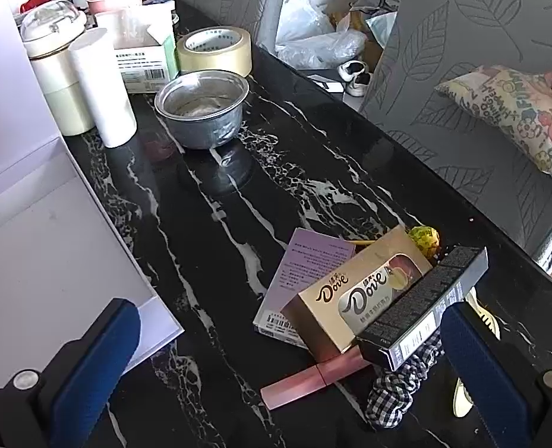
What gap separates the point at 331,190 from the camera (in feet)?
1.104

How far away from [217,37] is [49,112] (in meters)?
0.271

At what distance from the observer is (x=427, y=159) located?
49.7 cm

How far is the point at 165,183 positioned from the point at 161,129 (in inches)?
3.64

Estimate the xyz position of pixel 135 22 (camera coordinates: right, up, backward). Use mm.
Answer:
(-185, 257, -395)

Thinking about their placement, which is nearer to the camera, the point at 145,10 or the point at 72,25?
the point at 72,25

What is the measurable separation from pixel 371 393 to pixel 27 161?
1.178ft

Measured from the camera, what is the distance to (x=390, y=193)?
33.2cm

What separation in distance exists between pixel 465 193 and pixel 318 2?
194.9 cm

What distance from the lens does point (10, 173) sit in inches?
11.44

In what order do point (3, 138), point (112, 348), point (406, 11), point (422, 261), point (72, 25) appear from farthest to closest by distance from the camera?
point (406, 11) → point (72, 25) → point (3, 138) → point (422, 261) → point (112, 348)

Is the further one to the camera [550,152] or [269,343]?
[550,152]

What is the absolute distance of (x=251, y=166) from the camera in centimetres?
35.9

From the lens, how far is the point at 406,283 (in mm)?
229

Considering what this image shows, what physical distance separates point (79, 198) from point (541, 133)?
1.586ft

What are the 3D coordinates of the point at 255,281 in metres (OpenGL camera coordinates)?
(-0.016, -0.045, -0.282)

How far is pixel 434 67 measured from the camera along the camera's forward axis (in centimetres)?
45.7

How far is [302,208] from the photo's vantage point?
32.5 centimetres

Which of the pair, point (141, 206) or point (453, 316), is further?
point (141, 206)

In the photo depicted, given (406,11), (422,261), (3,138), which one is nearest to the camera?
(422,261)

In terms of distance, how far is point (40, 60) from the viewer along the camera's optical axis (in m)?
0.306

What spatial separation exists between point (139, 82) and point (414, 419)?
0.479 meters

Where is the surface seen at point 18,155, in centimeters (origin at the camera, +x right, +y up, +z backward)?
(-25.5, 6.2, -29.0)
